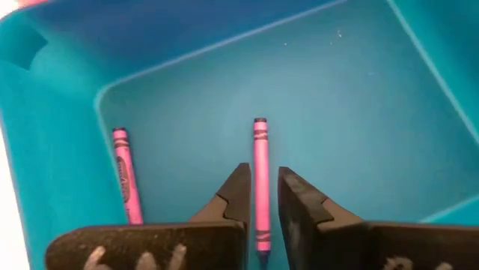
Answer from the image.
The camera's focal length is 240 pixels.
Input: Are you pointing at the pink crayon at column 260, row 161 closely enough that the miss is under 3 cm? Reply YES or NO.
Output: YES
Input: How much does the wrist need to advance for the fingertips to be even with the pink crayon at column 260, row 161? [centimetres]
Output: 4.7 cm
